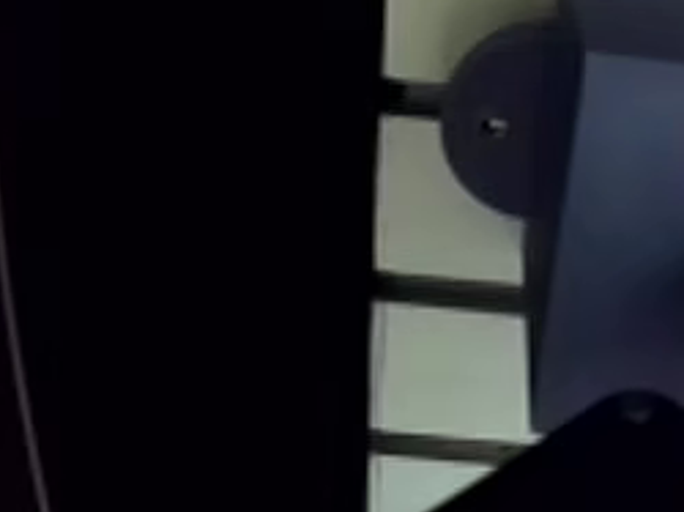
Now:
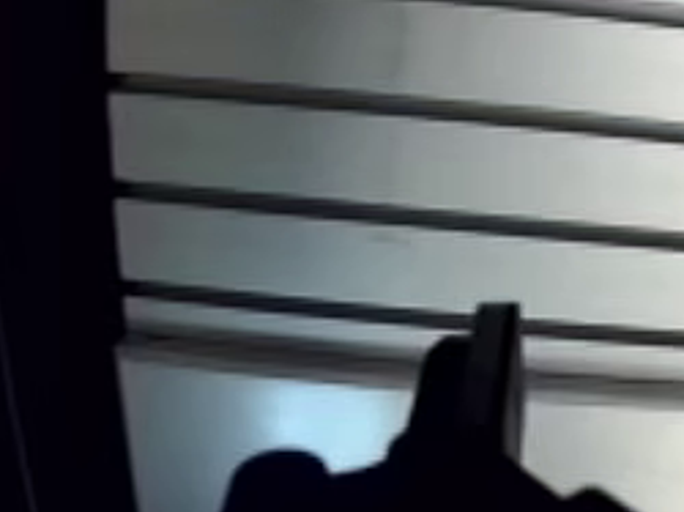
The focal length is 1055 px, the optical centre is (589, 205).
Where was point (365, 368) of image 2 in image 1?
out of view
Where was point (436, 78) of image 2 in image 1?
out of view
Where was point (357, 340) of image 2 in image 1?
out of view
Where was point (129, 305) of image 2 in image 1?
out of view
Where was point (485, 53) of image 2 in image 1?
out of view
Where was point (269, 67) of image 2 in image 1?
out of view
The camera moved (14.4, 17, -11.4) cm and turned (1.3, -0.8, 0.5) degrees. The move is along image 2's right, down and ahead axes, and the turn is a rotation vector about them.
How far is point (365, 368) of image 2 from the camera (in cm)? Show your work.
Same point in image 1: out of view, so can't triangulate
Depth by eye ≈ 47.6 cm
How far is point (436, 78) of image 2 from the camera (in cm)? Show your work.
Same point in image 1: out of view, so can't triangulate
Depth by eye ≈ 42.5 cm
